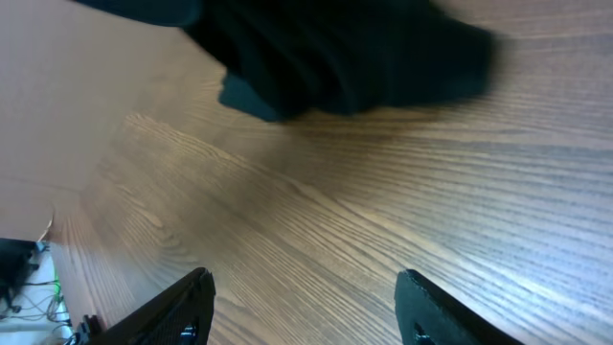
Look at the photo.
* **3D dist the point at (187, 40) to the point at (94, 221):** 511 mm
* **real distance the point at (584, 298) to the point at (303, 295):** 233 mm
* **camera-to-point at (584, 298) distance:** 209 mm
* **the point at (303, 295) camera range:** 333 mm
* **camera distance difference the point at (311, 208) vs the point at (390, 331):** 100 mm
* **far object the point at (94, 221) vs the point at (136, 89):** The point at (136, 89)
